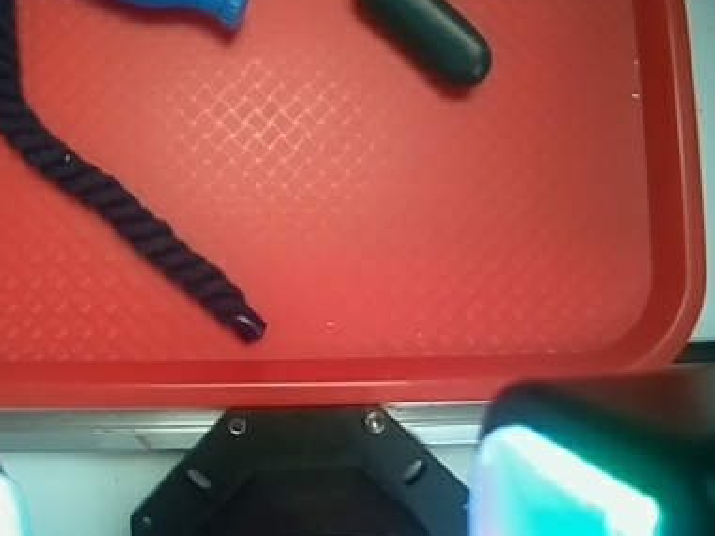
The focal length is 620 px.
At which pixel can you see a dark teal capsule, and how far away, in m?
(422, 19), 0.275 m

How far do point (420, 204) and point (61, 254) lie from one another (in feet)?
0.539

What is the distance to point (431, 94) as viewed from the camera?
0.294m

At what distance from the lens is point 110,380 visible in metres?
0.256

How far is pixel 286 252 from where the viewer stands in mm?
279

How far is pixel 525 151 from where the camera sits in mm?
302

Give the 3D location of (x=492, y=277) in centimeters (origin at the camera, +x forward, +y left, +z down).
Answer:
(29.7, -6.2, 0.4)

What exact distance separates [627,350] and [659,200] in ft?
0.239

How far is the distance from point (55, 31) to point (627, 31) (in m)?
0.273

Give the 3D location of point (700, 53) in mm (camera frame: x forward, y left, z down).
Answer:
(328, -175, -108)

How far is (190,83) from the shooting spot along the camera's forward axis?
0.895 ft

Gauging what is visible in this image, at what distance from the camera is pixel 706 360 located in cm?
32.3

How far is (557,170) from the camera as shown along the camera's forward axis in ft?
1.000

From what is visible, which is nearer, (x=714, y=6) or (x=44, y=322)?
(x=44, y=322)

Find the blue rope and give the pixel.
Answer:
(89, 179)

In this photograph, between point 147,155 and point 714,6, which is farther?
point 714,6

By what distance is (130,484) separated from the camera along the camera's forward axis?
0.269 metres

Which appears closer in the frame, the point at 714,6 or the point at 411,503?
the point at 411,503

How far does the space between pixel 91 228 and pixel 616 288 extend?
24.5 centimetres

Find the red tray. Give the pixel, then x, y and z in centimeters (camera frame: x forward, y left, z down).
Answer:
(305,339), at (28.0, 2.3, 3.2)
